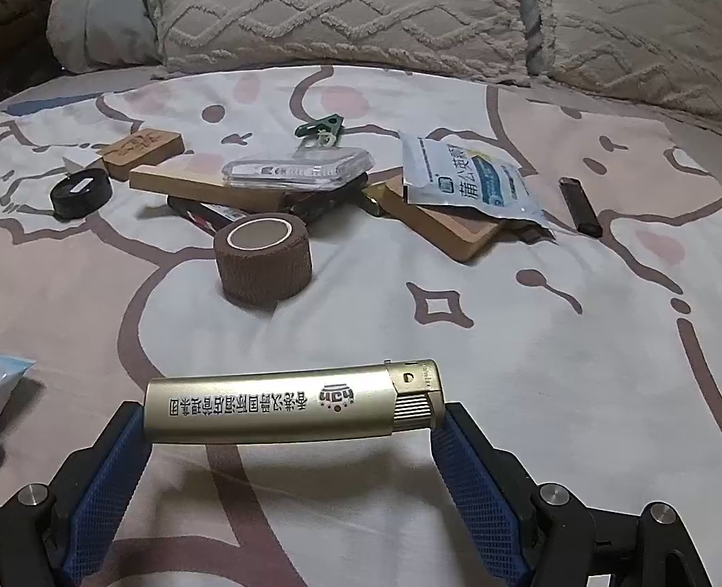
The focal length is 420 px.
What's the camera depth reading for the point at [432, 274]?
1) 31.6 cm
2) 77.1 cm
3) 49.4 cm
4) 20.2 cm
4)
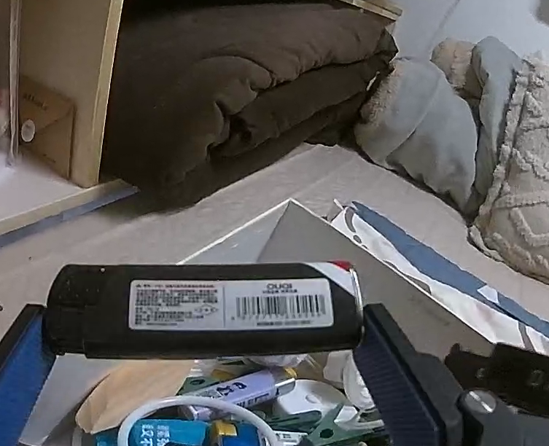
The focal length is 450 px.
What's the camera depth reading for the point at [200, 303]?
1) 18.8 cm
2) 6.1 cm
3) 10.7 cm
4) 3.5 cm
3)
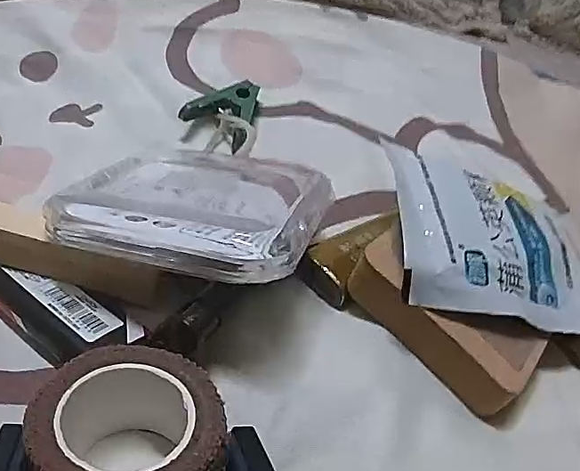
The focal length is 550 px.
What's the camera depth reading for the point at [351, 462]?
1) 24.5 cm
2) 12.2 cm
2)
